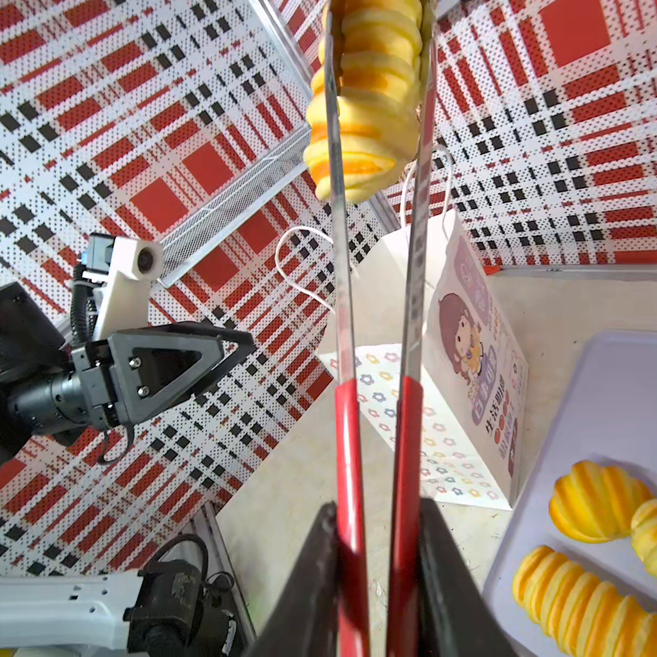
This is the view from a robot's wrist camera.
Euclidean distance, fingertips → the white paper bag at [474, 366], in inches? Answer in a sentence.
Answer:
Distance from the claw tips to the white paper bag at [474, 366] is estimated at 11.6 inches.
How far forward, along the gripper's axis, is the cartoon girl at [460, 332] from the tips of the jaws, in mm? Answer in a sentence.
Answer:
Moving straight along its axis, the tool tip reaches the level of the cartoon girl at [460, 332] after 251 millimetres.
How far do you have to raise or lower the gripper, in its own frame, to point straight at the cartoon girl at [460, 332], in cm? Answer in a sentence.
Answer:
The up/down move of the end effector in its own frame that lines it up with the cartoon girl at [460, 332] is 8.2 centimetres down.
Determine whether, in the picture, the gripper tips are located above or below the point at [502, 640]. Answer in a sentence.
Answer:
The gripper tips appear above the point at [502, 640] in the picture.
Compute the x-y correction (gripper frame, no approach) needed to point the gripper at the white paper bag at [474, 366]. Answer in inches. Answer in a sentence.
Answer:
The alignment correction needed for the white paper bag at [474, 366] in the gripper's own frame is 4.0 inches to the right and 4.6 inches down.
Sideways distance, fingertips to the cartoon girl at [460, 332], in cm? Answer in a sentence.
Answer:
The left/right displacement of the cartoon girl at [460, 332] relative to the tool tip is 8.3 centimetres to the right.
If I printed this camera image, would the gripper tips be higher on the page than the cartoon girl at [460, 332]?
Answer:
No.
